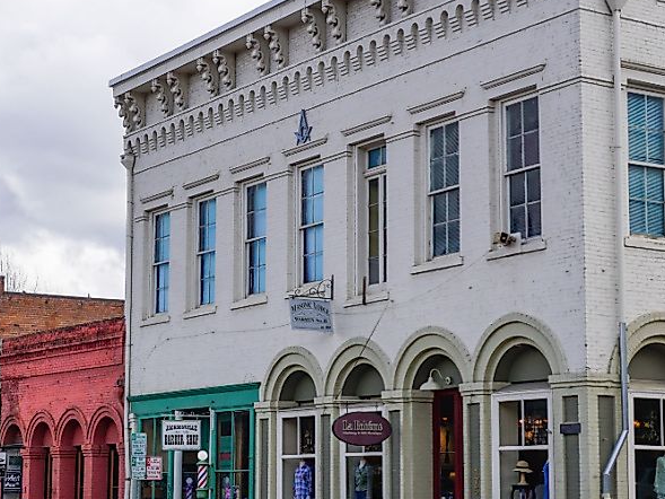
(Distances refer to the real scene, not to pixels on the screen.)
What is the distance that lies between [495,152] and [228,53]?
774 cm

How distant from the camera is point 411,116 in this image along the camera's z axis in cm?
2383

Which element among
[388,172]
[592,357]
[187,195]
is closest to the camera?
[592,357]

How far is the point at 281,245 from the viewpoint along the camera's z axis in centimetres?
2663

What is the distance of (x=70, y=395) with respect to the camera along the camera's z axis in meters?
33.7

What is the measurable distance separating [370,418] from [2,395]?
15.6 meters

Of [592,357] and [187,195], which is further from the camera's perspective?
[187,195]

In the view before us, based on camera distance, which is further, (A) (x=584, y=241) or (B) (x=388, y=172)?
(B) (x=388, y=172)

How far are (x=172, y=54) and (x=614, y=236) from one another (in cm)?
1196

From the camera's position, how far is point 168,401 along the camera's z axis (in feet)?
96.9

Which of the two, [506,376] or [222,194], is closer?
[506,376]

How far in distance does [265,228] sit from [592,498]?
927cm

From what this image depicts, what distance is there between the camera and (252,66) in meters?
28.1

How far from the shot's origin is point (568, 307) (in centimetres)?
2065

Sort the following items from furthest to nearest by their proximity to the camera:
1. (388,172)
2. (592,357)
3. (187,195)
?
1. (187,195)
2. (388,172)
3. (592,357)

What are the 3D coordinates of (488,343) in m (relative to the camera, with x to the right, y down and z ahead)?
(2.21, 1.34, 22.02)

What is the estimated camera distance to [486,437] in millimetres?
21938

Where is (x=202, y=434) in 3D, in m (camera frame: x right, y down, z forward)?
(-2.39, 3.40, 28.62)

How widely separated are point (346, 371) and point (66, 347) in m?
10.6

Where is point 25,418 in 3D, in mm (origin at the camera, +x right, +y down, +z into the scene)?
(-7012, 3855, 35516)

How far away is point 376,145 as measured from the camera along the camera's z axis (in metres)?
24.9

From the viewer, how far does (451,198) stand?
2330cm

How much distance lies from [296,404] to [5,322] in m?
20.1
